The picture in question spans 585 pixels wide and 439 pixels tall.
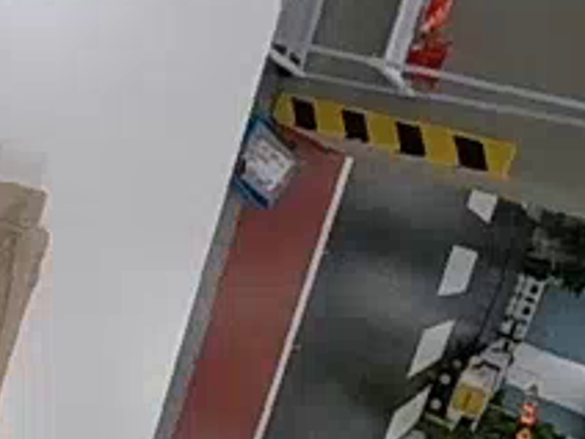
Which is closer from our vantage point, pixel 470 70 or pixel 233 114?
pixel 233 114

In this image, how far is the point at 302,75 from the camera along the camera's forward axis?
2.09 m

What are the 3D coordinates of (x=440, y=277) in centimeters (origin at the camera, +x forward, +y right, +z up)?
(616.0, 143.3, -58.4)

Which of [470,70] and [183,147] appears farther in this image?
[470,70]

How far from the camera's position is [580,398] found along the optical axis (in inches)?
524.95

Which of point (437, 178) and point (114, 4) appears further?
point (437, 178)

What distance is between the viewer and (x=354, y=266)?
361.9 cm

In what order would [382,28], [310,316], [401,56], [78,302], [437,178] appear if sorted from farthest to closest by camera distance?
[310,316], [437,178], [382,28], [401,56], [78,302]

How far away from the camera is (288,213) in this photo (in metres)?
2.57

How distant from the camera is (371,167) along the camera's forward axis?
3.35 metres

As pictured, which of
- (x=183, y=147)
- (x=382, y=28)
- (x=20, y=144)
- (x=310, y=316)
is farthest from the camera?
(x=310, y=316)

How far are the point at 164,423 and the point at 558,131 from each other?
5.266 ft

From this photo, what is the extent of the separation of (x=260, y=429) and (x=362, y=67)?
1935mm

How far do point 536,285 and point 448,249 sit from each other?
345.78 inches

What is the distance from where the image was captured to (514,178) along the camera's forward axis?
6.182 feet

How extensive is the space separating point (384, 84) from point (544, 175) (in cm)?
54.3

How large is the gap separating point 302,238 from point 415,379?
4.68 m

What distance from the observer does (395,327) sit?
5103 mm

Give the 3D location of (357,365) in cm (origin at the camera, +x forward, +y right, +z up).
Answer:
(441.9, 45.9, -107.1)

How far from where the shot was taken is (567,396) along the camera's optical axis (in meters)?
13.45

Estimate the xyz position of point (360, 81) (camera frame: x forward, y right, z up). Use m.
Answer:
(2.002, 0.209, 0.443)

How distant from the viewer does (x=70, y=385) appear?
361mm

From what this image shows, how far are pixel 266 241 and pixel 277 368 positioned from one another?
0.87 meters
